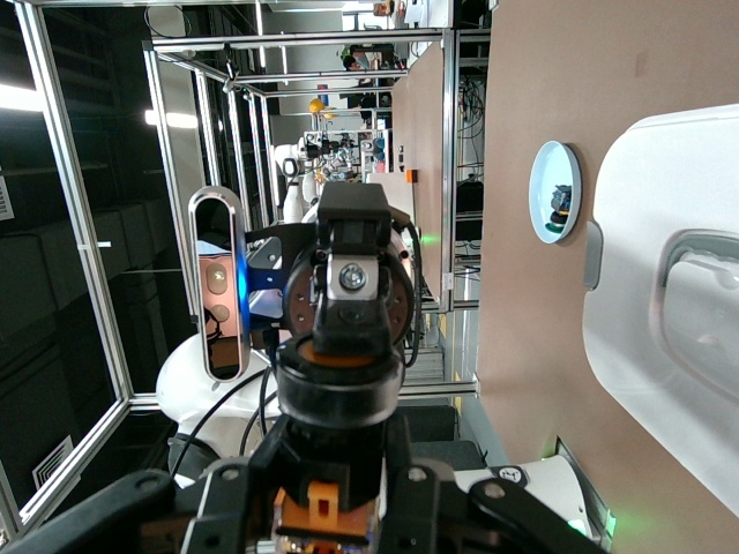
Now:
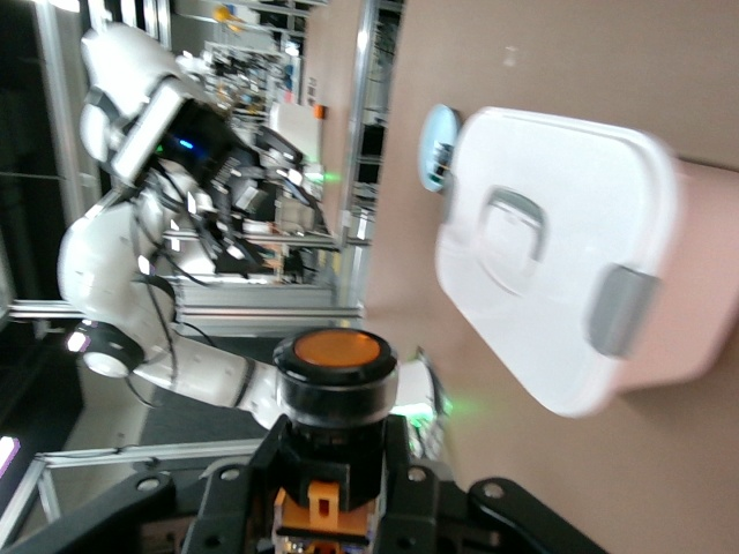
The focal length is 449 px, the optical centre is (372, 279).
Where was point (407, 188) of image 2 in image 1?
[514, 244]
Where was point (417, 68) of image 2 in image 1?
[512, 109]
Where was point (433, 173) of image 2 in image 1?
[548, 221]
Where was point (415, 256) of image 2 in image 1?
[537, 322]
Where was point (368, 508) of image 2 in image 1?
moved
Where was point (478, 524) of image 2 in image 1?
on the gripper
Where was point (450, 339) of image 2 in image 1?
[603, 432]
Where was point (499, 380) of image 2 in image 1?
[698, 504]
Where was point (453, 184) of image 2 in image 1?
[595, 233]
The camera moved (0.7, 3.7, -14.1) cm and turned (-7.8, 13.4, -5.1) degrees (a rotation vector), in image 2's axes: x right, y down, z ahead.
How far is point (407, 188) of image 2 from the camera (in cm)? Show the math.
Match in image 1: (514, 244)
Lens distortion: small
With the camera's turn undone = (514, 244) rotated by (7.8, -13.4, 5.1) degrees = (411, 192)
Disparity in x = 411 - 407 = 4 px, too small to triangulate
Estimated depth: about 121.5 cm
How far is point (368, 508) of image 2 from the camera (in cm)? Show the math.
Match in image 1: it moved, so can't triangulate
Estimated depth: about 12.9 cm
